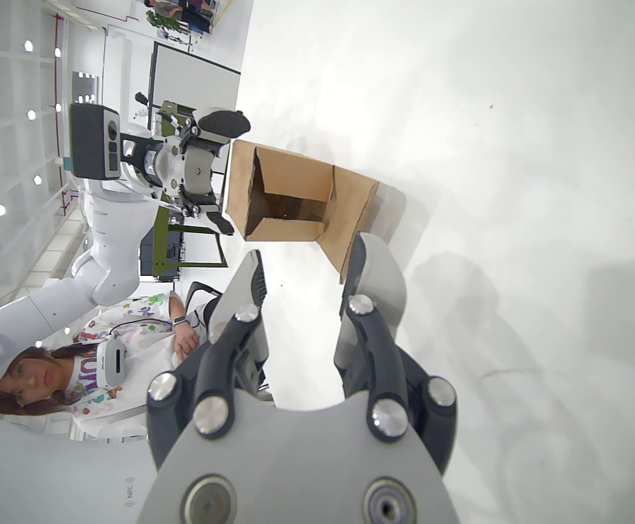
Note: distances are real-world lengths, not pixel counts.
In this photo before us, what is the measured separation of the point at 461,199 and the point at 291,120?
0.853 feet

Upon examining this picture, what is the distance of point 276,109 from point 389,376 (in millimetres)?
394

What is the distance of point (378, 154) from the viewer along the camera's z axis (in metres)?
0.187

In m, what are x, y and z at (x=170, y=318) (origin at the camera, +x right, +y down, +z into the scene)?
(-0.536, 0.260, 0.903)

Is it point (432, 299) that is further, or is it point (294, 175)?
point (294, 175)

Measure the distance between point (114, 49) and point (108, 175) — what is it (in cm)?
685.6

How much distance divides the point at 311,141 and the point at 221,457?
28.5cm

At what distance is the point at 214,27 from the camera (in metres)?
3.524

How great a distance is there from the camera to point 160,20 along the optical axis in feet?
11.778

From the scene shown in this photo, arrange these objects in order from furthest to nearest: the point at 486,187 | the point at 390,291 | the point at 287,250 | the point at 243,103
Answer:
the point at 243,103 → the point at 287,250 → the point at 486,187 → the point at 390,291

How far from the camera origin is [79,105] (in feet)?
0.630

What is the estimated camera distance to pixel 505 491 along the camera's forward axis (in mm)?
104

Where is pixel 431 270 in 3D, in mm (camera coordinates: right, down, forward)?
(77, 12, 147)

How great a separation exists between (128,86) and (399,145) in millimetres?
6822

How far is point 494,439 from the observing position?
0.366 ft

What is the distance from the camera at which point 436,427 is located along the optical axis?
0.190ft

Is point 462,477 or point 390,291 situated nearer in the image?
point 390,291

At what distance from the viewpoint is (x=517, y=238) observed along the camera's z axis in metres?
0.108

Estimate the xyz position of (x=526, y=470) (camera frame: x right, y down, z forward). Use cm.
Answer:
(10.4, 10.5, 9.8)

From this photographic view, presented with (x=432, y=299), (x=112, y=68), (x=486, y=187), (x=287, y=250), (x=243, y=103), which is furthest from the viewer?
(x=112, y=68)

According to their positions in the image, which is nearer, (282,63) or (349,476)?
(349,476)

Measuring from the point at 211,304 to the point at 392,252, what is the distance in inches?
36.00

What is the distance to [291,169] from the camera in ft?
0.653
